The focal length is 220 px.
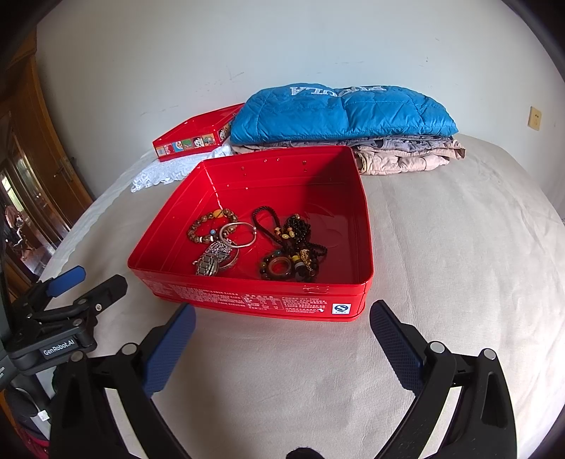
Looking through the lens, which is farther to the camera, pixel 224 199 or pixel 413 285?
pixel 224 199

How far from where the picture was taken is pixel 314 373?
160 mm

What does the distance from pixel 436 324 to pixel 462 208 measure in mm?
207

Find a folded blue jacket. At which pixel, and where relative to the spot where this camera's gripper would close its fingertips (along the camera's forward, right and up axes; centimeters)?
(338,109), offset (21.4, 10.4, 28.1)

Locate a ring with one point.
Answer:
[289, 270]

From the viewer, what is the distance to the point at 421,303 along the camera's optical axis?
7.08 inches

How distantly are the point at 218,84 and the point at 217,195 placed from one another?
1.574 feet

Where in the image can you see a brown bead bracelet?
[207,226]

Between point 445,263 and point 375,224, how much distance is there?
0.106m

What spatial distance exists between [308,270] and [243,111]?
0.385 m

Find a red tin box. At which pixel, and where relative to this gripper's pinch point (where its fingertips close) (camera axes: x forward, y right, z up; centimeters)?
[268, 300], offset (4.6, -1.3, -1.3)

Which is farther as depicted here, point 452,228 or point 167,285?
point 452,228

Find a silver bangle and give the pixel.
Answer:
[240,232]

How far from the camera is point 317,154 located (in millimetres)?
305

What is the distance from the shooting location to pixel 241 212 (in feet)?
1.069

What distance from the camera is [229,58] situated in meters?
0.483

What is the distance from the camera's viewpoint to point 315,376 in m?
0.158

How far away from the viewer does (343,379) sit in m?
0.151

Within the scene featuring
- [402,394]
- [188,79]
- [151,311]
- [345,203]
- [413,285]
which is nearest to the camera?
[402,394]

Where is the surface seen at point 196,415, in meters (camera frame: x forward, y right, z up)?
(0.140, -0.080, -0.161)

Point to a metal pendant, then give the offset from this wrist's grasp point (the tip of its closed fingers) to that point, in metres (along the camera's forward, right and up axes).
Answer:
(208,265), offset (0.107, -0.085, 0.008)

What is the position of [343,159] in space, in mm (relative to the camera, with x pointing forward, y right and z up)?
(295, 89, 119)

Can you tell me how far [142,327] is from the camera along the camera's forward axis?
0.693 ft
